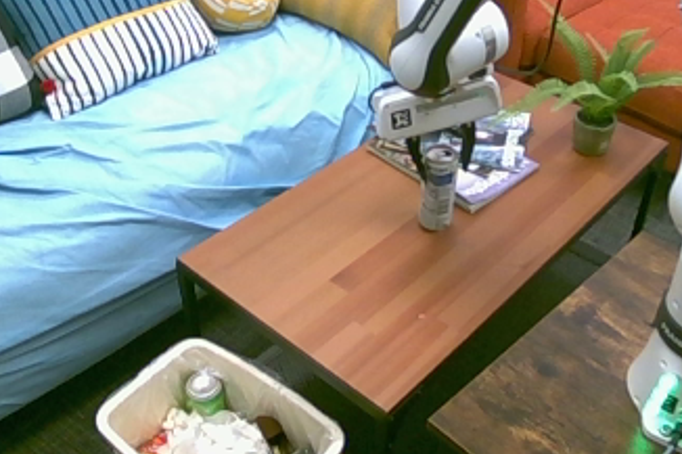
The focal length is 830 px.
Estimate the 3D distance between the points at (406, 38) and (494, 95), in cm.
26.0
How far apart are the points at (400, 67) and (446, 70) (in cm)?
6.2
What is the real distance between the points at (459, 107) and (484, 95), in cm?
4.3
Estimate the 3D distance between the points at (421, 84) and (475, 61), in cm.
8.5
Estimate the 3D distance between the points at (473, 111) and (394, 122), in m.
0.127
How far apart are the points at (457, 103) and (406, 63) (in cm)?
21.8
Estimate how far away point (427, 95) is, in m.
1.106
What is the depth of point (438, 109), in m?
1.281
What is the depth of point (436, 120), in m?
1.290
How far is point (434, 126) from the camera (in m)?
1.294
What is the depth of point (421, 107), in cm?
127.6
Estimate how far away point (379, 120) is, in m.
1.273
